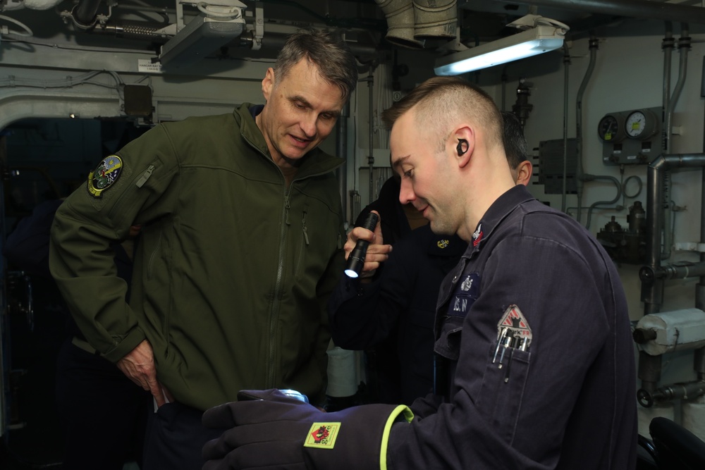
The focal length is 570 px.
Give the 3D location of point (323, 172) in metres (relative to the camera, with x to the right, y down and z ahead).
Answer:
(-0.12, -0.25, 2.24)

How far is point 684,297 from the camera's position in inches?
143

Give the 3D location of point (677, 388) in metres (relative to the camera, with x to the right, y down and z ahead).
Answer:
(2.00, 0.94, 3.47)

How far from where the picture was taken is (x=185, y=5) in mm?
3617

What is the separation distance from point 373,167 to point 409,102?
290 centimetres

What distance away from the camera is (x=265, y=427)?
3.65ft

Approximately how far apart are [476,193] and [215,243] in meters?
1.07

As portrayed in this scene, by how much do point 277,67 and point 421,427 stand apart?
154cm

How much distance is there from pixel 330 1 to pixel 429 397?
3426mm

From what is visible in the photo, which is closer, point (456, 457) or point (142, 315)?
point (456, 457)

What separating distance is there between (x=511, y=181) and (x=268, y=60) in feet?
9.63

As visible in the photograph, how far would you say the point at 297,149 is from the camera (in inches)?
82.4

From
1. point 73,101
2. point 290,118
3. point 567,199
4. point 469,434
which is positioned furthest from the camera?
point 567,199

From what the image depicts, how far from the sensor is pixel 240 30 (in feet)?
9.29

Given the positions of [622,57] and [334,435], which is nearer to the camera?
[334,435]

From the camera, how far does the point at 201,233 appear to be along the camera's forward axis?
2027 millimetres

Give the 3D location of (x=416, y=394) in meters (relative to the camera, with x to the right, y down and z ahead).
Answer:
(0.27, 0.67, 2.38)

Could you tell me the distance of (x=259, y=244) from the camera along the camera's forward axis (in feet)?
6.88

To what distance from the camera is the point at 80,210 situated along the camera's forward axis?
194cm

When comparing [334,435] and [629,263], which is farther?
[629,263]

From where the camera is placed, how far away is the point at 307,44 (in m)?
2.05

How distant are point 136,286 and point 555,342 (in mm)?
1639

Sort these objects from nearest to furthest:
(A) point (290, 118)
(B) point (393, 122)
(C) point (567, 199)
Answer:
(B) point (393, 122) → (A) point (290, 118) → (C) point (567, 199)
